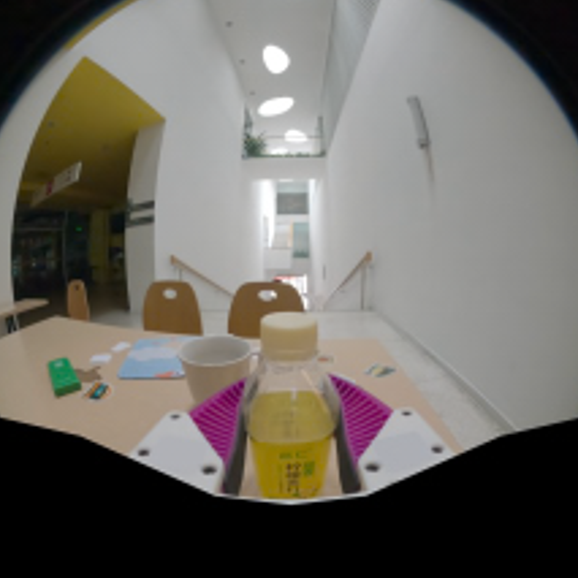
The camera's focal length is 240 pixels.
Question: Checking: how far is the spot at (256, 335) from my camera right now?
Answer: 104.6 centimeters.

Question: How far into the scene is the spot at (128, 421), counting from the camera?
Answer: 21.9 centimeters.

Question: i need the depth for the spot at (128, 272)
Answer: 310.6 centimeters.

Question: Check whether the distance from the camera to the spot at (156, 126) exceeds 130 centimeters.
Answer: Yes.

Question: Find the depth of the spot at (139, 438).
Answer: 19.6 centimeters.

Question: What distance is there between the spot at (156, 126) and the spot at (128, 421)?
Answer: 406.6 centimeters.

